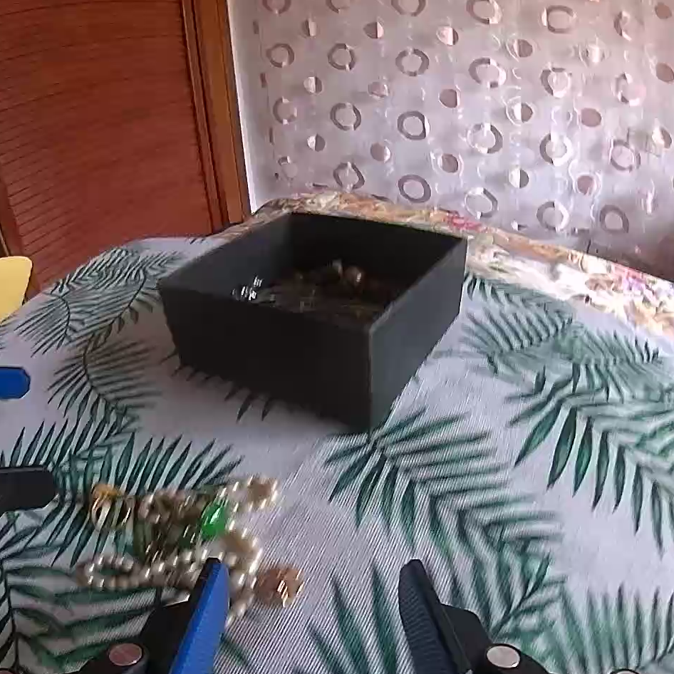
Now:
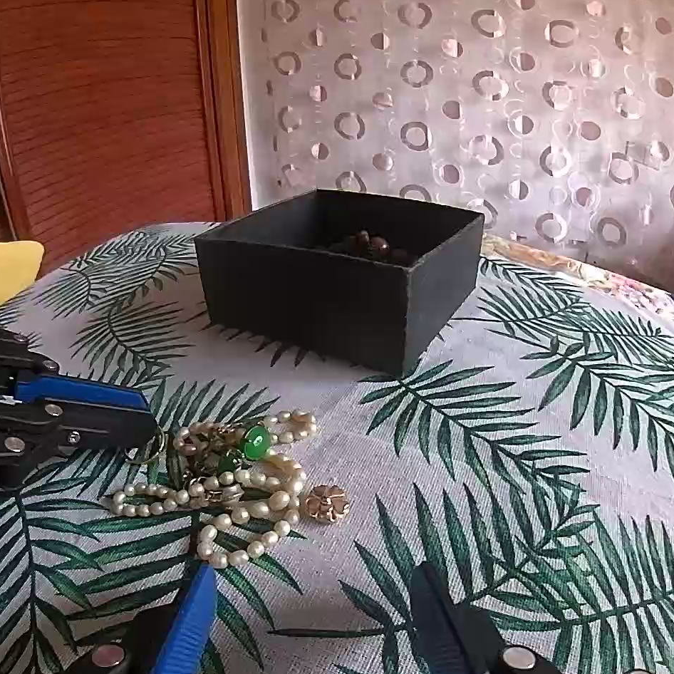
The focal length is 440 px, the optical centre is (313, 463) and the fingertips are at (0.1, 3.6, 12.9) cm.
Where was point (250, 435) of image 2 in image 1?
[208, 510]
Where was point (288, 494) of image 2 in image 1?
[245, 573]
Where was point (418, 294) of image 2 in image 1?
[383, 351]
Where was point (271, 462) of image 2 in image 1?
[230, 536]
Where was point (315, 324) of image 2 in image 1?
[281, 377]
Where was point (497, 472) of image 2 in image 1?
[461, 545]
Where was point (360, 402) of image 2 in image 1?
[324, 463]
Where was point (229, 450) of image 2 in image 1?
[189, 525]
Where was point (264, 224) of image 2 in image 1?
[230, 260]
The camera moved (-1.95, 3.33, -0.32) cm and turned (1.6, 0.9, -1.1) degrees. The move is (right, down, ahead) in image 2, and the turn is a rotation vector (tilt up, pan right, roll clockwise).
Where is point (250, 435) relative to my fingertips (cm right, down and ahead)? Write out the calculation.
Same point in image 1: (208, 510)
Lens distortion: small
With the camera's turn undone = (208, 510) rotated by (-1.6, -0.9, 1.1) degrees = (199, 521)
Parallax in y = 521 - 435 = 86 px
Pixels from centre = 521 - 463 = 58 px
Depth = (focal length · move down - pixels from centre · move ahead) / parallax = (440 · 3.33 - 58 · (-0.32)) / 86 = (1465.2 - (-18.56)) / 86 = 1483.76 / 86 = 17.3 cm
Right of the camera = (x - centre x) · depth / focal length = (250 - 313) · 17.3 / 440 = -2.5 cm
Down from the camera = (y - centre y) · depth / focal length = (435 - 463) · 17.3 / 440 = -1.1 cm
Offset = (right, down, depth) - fingertips = (-2.5, -1.1, 17.3) - (0.1, 3.6, 12.9) = (-2.6, -4.7, 4.4) cm
Would closing now pinch that exact spot? no
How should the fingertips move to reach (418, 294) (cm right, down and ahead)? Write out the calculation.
Same point in image 1: (383, 351)
Lens distortion: too large to triangulate
Estimated depth ≈ 18.0 cm
Right of the camera ≈ 4.6 cm
Down from the camera ≈ -7.4 cm
Offset = (right, down, depth) - fingertips = (4.6, -7.4, 18.0) - (0.1, 3.6, 12.9) = (4.5, -11.0, 5.1) cm
Would closing now pinch that exact spot? no
